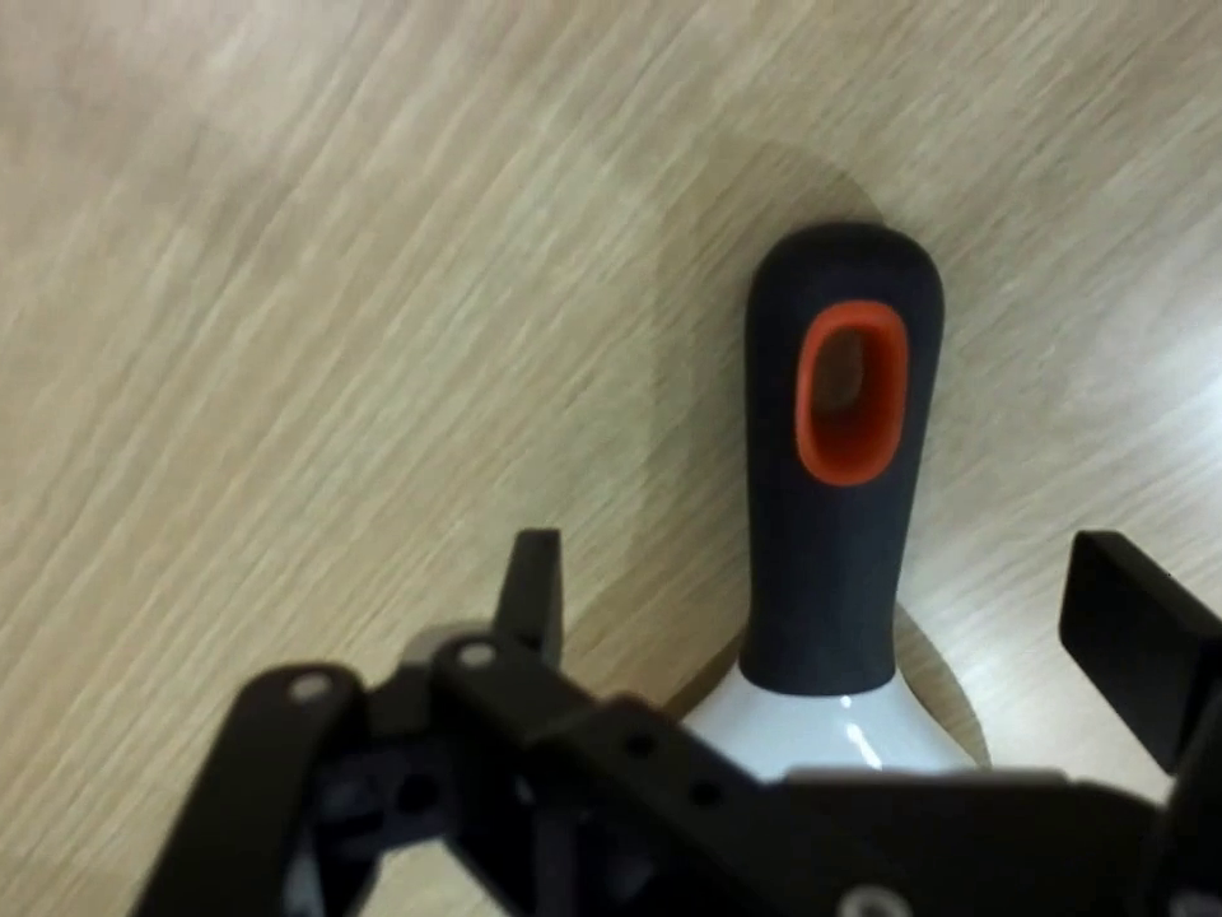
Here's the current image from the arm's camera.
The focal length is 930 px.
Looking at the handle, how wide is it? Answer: Roughly 3.4 cm.
